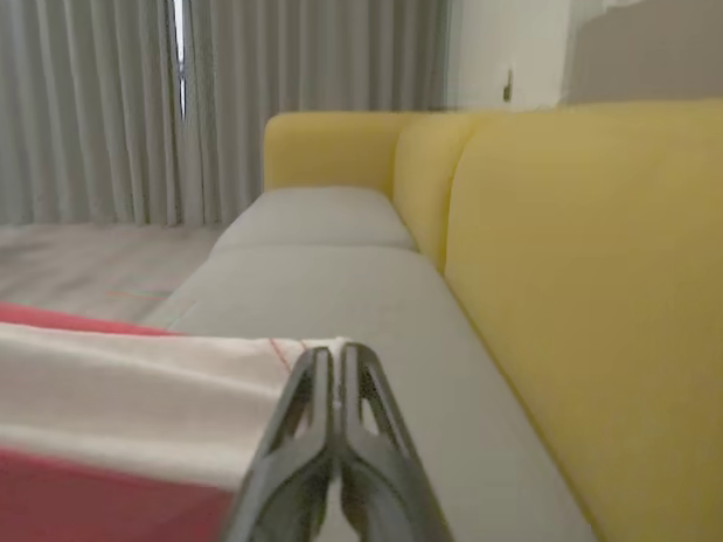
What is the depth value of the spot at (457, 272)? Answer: 1.26 metres
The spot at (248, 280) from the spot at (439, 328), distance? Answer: 0.38 metres
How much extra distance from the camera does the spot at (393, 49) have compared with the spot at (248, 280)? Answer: 2.26 metres
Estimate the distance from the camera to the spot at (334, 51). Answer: 3.31 metres
